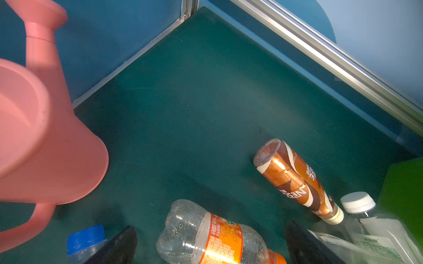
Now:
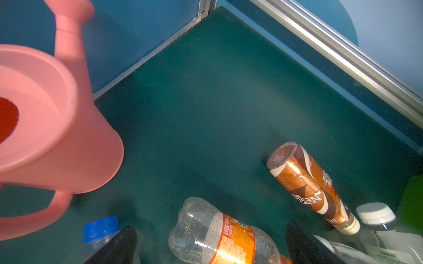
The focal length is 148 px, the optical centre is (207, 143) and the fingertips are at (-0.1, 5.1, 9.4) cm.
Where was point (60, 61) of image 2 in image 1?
[31, 69]
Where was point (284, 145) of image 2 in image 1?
[269, 143]
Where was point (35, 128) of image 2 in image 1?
[4, 142]
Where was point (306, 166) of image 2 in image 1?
[290, 161]
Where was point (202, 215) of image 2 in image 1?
[189, 216]
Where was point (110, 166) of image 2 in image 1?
[95, 174]
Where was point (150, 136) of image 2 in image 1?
[135, 140]
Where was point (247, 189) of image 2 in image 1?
[235, 187]
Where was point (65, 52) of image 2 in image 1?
[37, 59]
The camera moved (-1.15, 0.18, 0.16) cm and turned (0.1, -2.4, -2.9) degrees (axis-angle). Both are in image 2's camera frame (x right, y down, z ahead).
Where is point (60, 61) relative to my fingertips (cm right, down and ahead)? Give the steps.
In image 1: (31, 69)
Lens distortion: small
Corrected for the turn = (31, 69) rotated by (-0.1, 2.4, 2.9) degrees = (49, 64)
Disparity in x = 49 - 60 = -11 px
Pixels from centre = 49 - 207 = -158 px
Depth = (focal length * move right - pixels from centre * move ahead) / disparity = (148 * (-1.15) - (-158) * 0.16) / (-11) = (-170.2 - (-25.28)) / (-11) = -144.92 / (-11) = 13.2 cm
Right of the camera: about -13.1 cm
Down from the camera: about -7.0 cm
Offset = (right, down, depth) - fingertips = (-13.1, -7.0, 13.2) - (-0.1, 5.1, 9.4) = (-13.0, -12.1, 3.8) cm
Between the fingers? no
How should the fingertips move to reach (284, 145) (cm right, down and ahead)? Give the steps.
In image 1: (269, 143)
Lens distortion: small
Corrected for the turn = (269, 143) rotated by (-0.1, 2.4, 2.9) degrees = (276, 147)
Disparity in x = 276 - 284 = -8 px, too small to triangulate
Depth: about 24.0 cm
Right of the camera = (x - centre x) * depth / focal length = (284 - 207) * 24.0 / 148 = 12.5 cm
Down from the camera = (y - centre y) * depth / focal length = (145 - 143) * 24.0 / 148 = 0.3 cm
Offset = (right, down, depth) - fingertips = (12.5, 0.3, 24.0) - (-0.1, 5.1, 9.4) = (12.6, -4.8, 14.6) cm
Between the fingers? no
